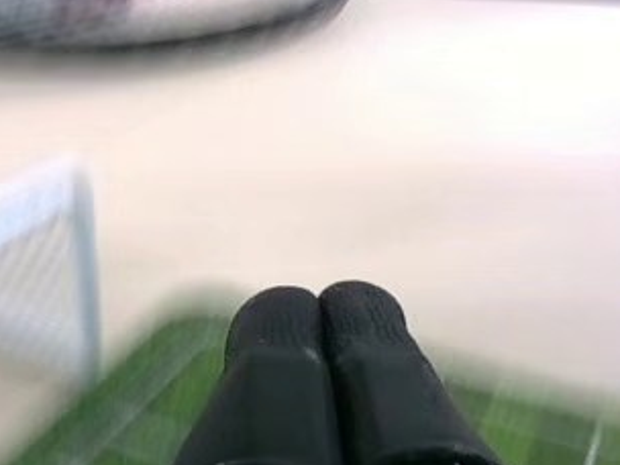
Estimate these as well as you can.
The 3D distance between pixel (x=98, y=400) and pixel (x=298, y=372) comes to 15.0 cm.
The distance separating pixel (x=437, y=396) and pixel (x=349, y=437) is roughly 1.0 cm.
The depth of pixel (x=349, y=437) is 7.0 cm.
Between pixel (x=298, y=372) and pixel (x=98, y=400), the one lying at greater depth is pixel (x=98, y=400).
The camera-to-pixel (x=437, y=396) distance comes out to 7.4 cm.
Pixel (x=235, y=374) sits 7.5 cm from the camera.
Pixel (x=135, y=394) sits 21.1 cm from the camera.
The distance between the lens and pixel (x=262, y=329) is 8.4 cm.
